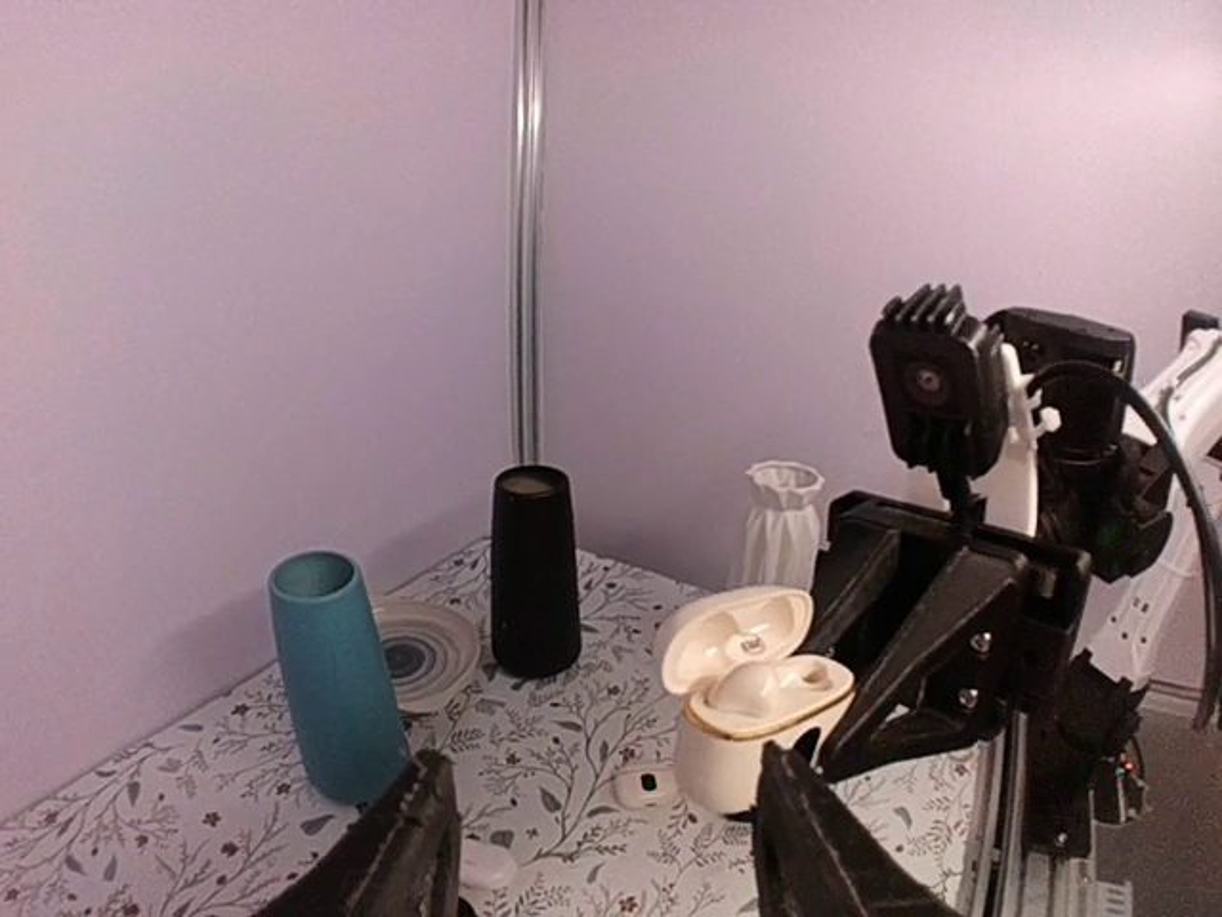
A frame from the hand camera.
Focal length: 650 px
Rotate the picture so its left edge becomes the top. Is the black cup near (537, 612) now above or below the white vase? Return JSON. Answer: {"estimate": "above"}
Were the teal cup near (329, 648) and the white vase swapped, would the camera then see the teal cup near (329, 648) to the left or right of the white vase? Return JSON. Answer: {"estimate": "right"}
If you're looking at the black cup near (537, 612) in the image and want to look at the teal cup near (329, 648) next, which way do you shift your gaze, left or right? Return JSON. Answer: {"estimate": "left"}
